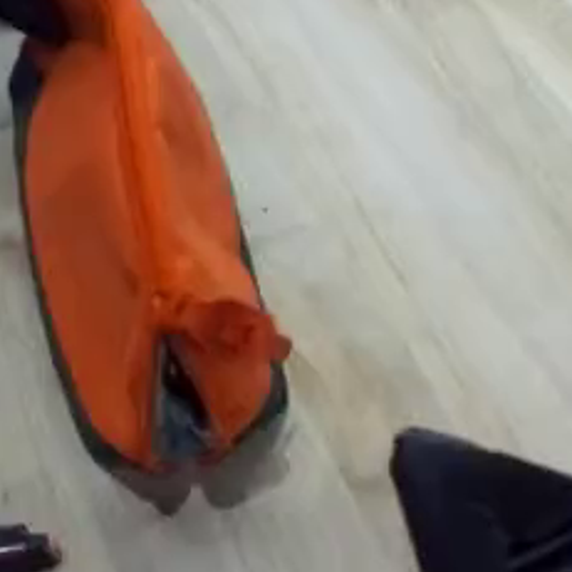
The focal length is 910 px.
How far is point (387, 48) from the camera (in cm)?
44.7
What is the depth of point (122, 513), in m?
0.318
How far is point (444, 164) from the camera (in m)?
0.405
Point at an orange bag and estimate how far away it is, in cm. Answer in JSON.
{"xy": [167, 342], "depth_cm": 26.8}
